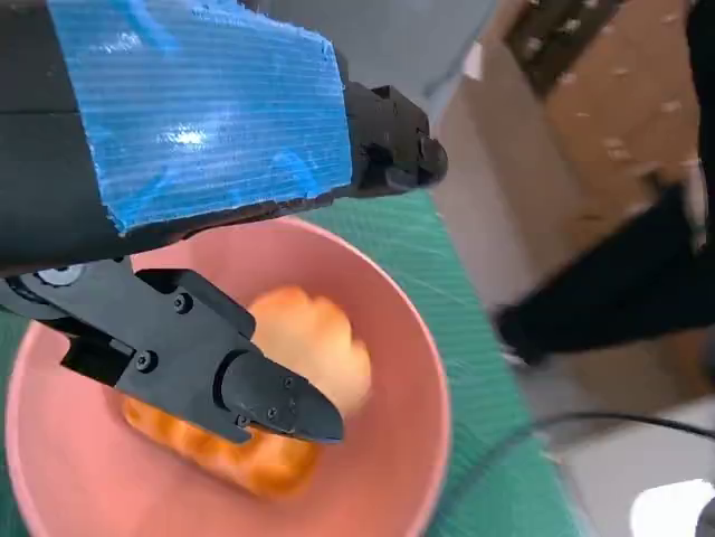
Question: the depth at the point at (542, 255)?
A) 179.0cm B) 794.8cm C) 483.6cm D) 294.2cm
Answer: A)

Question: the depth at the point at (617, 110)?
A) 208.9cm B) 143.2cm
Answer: A)

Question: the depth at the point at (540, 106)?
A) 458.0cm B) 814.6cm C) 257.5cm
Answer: C)

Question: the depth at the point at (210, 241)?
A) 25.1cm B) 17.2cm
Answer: A)

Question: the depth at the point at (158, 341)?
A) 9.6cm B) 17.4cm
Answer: A)

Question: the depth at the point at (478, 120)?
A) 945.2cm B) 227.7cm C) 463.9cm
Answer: B)

